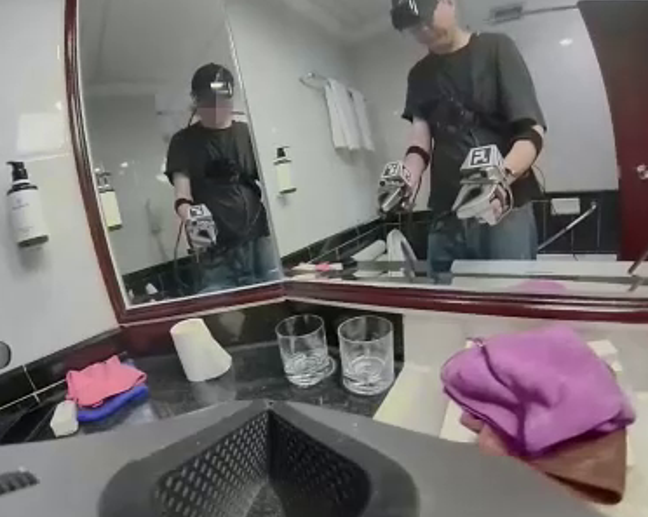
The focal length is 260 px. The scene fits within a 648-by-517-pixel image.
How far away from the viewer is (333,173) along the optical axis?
4.190 feet

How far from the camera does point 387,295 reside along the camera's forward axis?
39.5 cm

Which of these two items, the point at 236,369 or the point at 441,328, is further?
the point at 236,369

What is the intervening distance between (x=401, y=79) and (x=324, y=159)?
888mm

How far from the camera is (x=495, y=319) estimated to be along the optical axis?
0.313 m

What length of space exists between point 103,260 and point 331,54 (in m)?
1.644

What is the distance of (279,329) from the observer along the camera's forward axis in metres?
0.406

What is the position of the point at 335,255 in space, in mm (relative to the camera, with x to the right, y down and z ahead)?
(56, -17, 1285)

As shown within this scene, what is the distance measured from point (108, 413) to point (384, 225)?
1.793m

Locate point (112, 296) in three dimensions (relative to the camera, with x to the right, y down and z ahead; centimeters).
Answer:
(-45.7, 8.3, 45.1)

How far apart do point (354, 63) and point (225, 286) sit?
183.6cm

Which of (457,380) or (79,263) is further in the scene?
(79,263)

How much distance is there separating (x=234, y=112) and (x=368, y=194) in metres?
1.272

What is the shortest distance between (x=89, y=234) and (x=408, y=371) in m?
0.668

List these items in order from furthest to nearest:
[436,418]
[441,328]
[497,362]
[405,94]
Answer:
[405,94] > [441,328] > [436,418] > [497,362]

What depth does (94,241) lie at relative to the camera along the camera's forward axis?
1.388 feet

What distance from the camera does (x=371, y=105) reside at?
1657 millimetres

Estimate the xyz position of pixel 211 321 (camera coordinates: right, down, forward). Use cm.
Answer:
(-23.2, 13.2, 50.2)

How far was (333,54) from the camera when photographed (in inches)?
54.97

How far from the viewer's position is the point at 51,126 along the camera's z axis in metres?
0.332

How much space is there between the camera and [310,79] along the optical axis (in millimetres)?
1122

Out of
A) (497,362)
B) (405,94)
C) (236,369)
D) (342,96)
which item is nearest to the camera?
(497,362)

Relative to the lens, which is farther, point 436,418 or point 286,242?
point 286,242
